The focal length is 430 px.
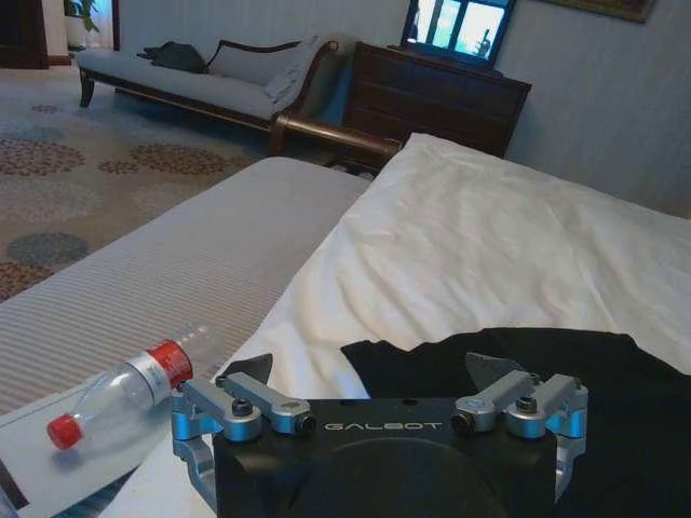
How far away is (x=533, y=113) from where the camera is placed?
10.367 ft

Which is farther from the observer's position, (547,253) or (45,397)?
(547,253)

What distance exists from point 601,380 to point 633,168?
3405 mm

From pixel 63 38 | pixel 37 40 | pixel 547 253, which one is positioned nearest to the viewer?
pixel 547 253

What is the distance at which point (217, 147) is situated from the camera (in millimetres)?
2945

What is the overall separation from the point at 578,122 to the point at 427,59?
4.206ft

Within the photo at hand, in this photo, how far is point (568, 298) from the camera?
0.63m

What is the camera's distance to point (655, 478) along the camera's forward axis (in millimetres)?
353

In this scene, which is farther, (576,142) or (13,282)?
(576,142)

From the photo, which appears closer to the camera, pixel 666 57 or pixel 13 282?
pixel 13 282

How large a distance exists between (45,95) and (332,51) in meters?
2.17

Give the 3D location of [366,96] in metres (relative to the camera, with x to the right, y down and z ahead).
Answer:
(0.128, -1.148, 2.903)

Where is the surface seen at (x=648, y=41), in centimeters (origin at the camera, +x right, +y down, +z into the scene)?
(201.6, -149.9, 283.9)

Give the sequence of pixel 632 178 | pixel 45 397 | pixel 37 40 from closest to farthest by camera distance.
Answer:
pixel 45 397, pixel 632 178, pixel 37 40

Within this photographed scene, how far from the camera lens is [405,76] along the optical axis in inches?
109.97

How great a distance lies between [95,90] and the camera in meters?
3.53

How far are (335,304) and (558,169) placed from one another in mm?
3335

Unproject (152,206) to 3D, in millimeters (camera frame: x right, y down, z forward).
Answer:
(-904, -269, 1968)

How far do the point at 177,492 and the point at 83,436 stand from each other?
22.8cm

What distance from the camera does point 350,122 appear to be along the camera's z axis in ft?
9.86

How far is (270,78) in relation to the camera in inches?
130.82

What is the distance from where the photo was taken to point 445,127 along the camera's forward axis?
2.88 m

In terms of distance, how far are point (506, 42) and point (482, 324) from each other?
314.1 centimetres
